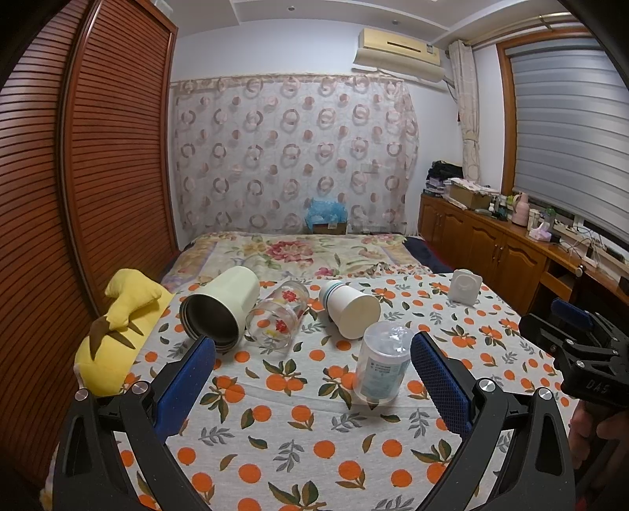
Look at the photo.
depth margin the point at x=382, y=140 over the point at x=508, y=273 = 0.81 metres
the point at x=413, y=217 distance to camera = 2.36 metres
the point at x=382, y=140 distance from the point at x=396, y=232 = 0.94 metres
